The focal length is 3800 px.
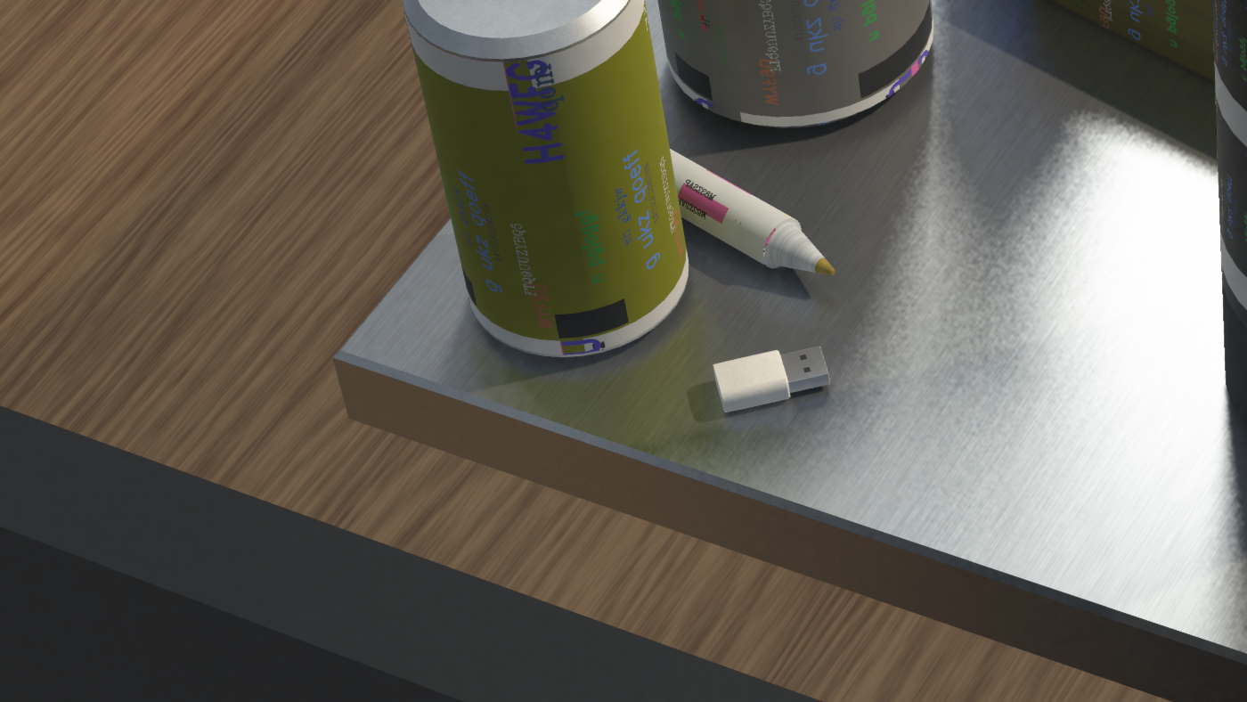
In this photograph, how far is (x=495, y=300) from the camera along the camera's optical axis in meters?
1.100

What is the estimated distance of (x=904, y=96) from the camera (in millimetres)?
1173

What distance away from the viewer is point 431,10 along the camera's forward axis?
103.9 cm

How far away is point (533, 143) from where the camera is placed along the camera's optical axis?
1047 millimetres

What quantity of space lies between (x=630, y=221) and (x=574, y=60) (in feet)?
0.214

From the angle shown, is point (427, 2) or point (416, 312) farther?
point (416, 312)

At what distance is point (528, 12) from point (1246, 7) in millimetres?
201

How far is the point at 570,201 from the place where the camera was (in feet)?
3.488

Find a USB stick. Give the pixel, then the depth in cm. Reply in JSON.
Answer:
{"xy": [769, 377], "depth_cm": 108.2}

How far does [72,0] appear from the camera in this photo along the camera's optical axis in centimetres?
270.3

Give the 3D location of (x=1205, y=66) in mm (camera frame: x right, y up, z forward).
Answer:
(177, 87, 1156)

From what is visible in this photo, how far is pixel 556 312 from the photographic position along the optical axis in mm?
1092

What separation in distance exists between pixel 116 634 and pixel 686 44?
627 mm

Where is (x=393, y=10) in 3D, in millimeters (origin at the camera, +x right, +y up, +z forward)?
(-160, 237, 2646)

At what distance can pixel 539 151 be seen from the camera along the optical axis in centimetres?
104.9

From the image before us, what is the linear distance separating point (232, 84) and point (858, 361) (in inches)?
61.65

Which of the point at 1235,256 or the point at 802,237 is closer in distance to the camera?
the point at 1235,256

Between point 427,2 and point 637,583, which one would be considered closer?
point 427,2
